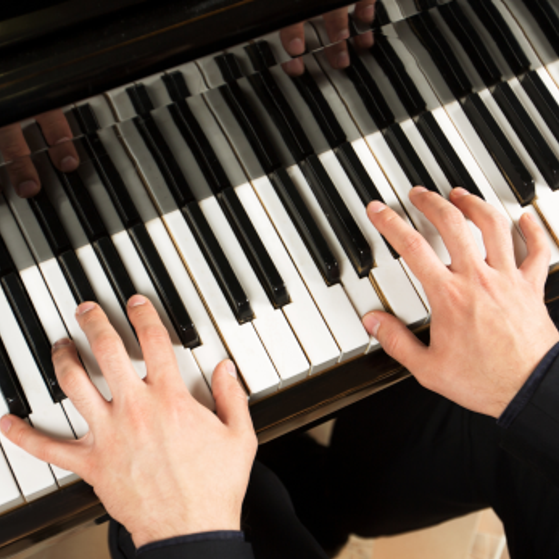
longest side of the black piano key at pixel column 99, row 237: 9 cm.
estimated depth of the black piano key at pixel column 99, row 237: 50 cm.
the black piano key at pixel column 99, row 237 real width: 1 cm.
